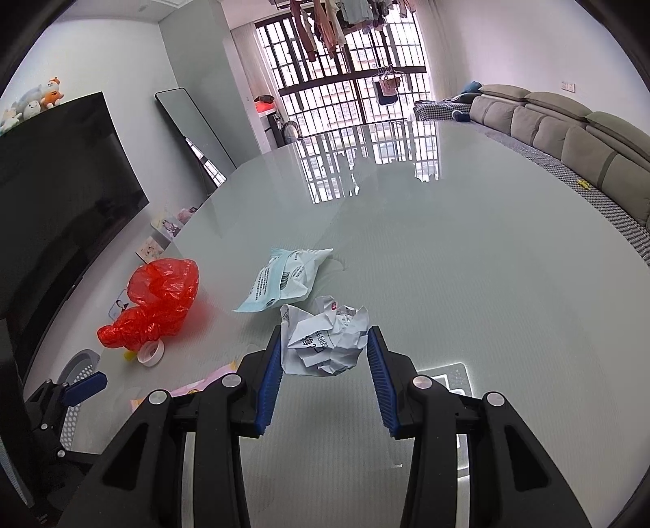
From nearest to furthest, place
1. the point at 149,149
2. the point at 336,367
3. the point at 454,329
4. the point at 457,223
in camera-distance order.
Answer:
the point at 336,367 < the point at 454,329 < the point at 457,223 < the point at 149,149

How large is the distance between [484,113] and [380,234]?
2.688m

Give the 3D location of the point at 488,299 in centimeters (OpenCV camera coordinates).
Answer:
(14.6, 2.1, 18.8)

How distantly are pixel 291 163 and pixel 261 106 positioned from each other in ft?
8.555

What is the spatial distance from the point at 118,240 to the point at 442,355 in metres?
1.481

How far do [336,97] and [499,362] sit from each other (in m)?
4.095

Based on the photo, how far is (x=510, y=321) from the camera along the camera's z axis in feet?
0.540

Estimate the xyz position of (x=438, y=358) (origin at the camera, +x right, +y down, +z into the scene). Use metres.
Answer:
(0.085, 0.062, 0.166)

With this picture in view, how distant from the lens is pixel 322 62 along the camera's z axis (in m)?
2.699

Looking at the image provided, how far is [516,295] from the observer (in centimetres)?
18.0

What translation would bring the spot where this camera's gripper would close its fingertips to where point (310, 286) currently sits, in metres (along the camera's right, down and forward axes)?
(-0.014, -0.027, 0.098)

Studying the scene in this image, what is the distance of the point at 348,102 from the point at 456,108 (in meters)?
1.793

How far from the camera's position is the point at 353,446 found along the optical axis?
135 millimetres

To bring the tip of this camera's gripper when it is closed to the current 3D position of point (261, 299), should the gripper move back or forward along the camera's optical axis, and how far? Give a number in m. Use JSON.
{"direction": "forward", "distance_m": 0.088}

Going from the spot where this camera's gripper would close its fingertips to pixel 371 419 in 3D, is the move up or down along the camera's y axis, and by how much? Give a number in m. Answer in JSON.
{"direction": "down", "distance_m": 0.061}

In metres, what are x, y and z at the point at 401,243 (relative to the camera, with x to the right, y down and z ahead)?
(0.088, -0.037, 0.274)

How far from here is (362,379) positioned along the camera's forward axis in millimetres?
171

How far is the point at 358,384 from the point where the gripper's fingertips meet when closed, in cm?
6.3

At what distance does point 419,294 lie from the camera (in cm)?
21.5

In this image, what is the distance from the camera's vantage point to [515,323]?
16.2 cm

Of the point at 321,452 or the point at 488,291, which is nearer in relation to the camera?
the point at 321,452

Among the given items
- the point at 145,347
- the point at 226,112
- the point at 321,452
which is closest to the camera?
the point at 321,452

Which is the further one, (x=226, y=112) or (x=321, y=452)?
(x=226, y=112)

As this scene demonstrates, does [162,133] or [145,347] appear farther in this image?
[162,133]

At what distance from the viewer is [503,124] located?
1539 mm

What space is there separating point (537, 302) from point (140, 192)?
1.649 m

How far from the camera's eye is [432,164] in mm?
432
